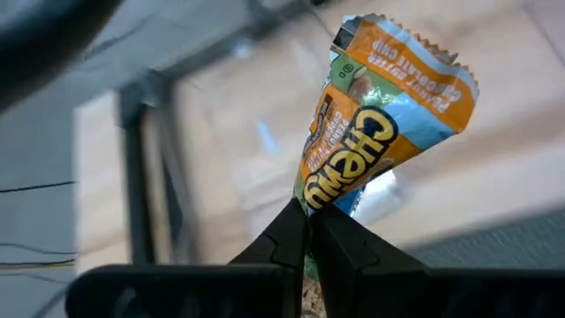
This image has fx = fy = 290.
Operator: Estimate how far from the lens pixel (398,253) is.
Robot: 6.4 centimeters.
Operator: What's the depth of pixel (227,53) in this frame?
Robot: 36.1 centimeters.
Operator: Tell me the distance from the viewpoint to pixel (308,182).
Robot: 9.2 centimeters.
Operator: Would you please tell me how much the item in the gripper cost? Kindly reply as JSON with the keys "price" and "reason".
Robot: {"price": null, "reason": "The cost can't be told from the photo."}
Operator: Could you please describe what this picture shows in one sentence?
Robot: A black gripper is holding an orange, green and blue Chewy snack wrapper, with a blurry light wood surface and a dark frame in the background.
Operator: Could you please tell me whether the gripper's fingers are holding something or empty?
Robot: Holding something
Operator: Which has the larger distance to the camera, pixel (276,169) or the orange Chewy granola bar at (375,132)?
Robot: Pixel (276,169).
